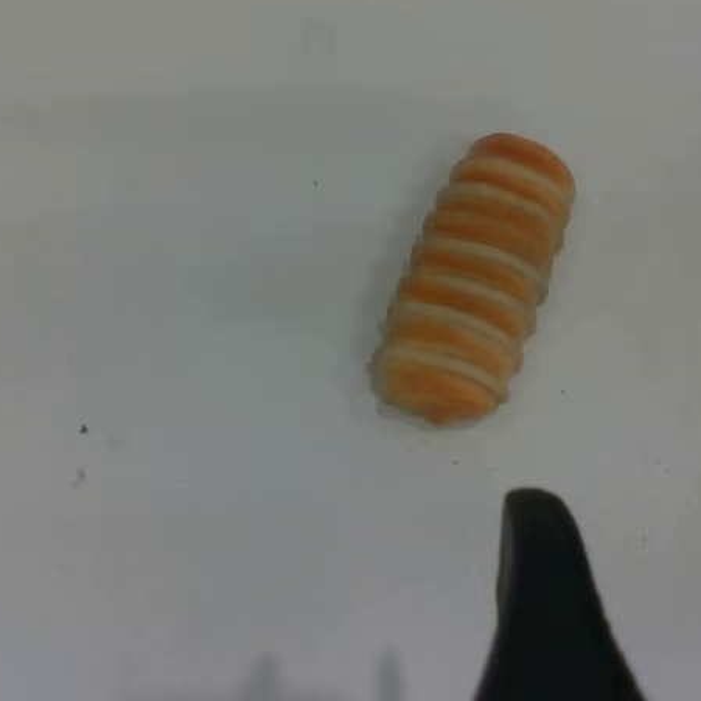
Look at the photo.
Prompt: Can you estimate how long the bread at (474, 277) is?
[A] 13cm
[B] 18cm
[C] 26cm
Response: A

Prompt: Verify: width of the bread at (474, 277) > 3.4cm?
[A] Yes
[B] No
Response: A

Prompt: Depth estimate for the bread at (474, 277), please.
[A] 108cm
[B] 23cm
[C] 64cm
[D] 38cm
Response: D

